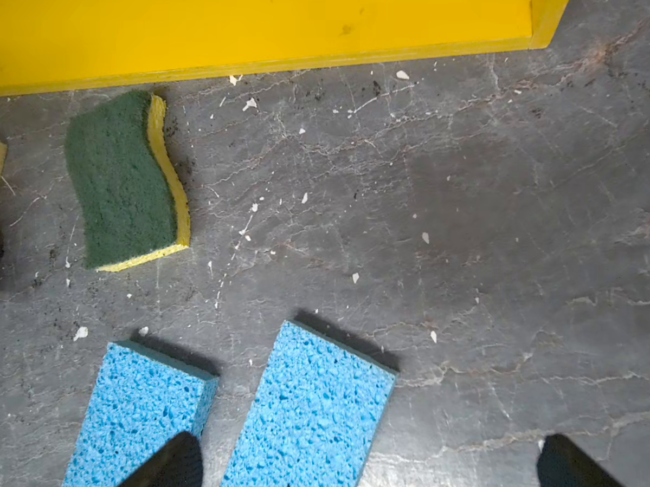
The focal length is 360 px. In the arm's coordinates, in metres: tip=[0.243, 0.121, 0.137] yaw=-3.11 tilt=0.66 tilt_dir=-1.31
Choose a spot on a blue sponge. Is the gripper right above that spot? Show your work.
Blue sponge: at (324, 391)
Spot straight below the gripper: (416, 371)
Offset right in the image ≈ -0.053 m
Offset up in the image ≈ -0.009 m
Image right, in the arm's axes = (cos(yaw), sin(yaw)) = (cos(-3.11), sin(-3.11)) = (-1.000, -0.032)
Image up, in the arm's axes = (-sin(yaw), cos(yaw)) = (0.032, -1.000)
Move = offset right × image right + offset up × image up = -0.053 × (-1.000, -0.032) + (-0.009) × (0.032, -1.000) = (0.053, 0.011) m
New position = tip + move = (0.243, 0.121) + (0.053, 0.011) = (0.296, 0.132) m
Length of the move = √(0.053² + 0.011²) = 0.054 m
Lined up (within 0.02 m)? 0.054 ≥ 0.02, so no
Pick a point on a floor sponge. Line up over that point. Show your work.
Floor sponge: at (132, 199)
Spot straight below the gripper: (416, 371)
Offset right in the image ≈ -0.186 m
Offset up in the image ≈ 0.102 m
Image right, in the arm's axes = (cos(yaw), sin(yaw)) = (cos(-3.11), sin(-3.11)) = (-1.000, -0.032)
Image up, in the arm's axes = (-sin(yaw), cos(yaw)) = (0.032, -1.000)
Move = offset right × image right + offset up × image up = -0.186 × (-1.000, -0.032) + 0.102 × (0.032, -1.000) = (0.189, -0.096) m
New position = tip + move = (0.243, 0.121) + (0.189, -0.096) = (0.432, 0.025) m
Length of the move = √(0.189² + (-0.096)²) = 0.212 m
Already lined up (within 0.02 m)? 0.212 ≥ 0.02, so no
